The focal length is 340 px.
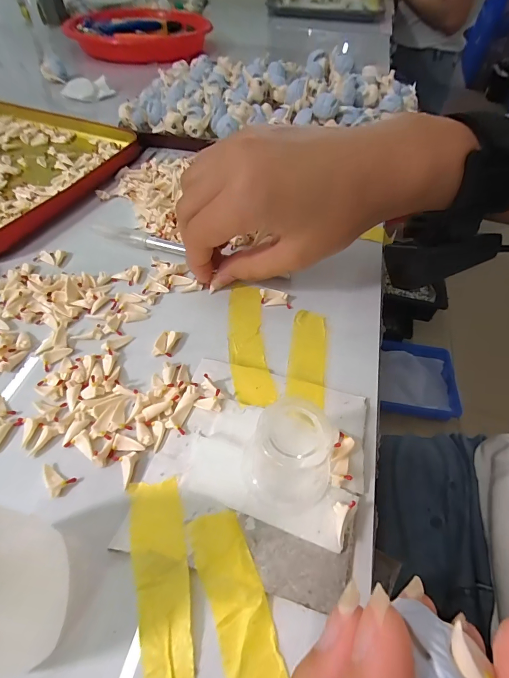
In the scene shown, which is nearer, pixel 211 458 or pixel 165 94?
pixel 211 458

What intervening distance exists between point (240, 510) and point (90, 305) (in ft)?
0.489

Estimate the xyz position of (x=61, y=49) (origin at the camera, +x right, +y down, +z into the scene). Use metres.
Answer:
(-0.352, -0.529, 0.651)

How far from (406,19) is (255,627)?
141.0 centimetres

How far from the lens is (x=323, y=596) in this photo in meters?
0.123

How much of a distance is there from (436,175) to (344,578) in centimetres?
18.6

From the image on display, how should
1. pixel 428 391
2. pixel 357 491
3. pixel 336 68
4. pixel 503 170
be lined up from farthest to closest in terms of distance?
pixel 428 391 → pixel 336 68 → pixel 503 170 → pixel 357 491

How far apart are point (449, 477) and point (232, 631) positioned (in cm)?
26.6

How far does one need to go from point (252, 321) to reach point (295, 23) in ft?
2.839

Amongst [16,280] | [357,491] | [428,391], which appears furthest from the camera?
[428,391]

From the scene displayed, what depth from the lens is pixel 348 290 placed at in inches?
8.99

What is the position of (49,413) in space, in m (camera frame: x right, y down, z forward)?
(-0.098, 0.036, 0.166)

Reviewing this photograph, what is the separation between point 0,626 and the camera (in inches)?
3.66

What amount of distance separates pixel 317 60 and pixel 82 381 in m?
0.420

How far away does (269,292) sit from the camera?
0.220 meters

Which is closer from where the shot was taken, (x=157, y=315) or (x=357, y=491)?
(x=357, y=491)

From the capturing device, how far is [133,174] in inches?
12.13

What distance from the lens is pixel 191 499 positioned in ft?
0.464

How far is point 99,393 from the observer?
0.568ft

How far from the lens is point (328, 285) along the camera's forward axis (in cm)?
23.1

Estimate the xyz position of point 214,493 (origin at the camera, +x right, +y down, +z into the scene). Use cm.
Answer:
(-1.7, 6.4, 14.2)

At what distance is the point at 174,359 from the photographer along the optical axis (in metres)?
0.190

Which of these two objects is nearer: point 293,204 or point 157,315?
point 293,204
